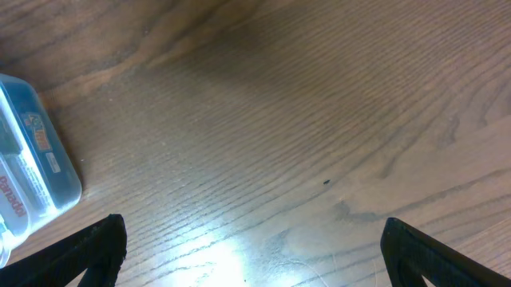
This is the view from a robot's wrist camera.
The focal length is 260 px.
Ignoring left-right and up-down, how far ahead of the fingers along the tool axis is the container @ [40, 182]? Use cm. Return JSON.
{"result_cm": 8.2}

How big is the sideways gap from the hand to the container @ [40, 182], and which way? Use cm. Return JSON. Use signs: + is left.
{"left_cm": 15.3}

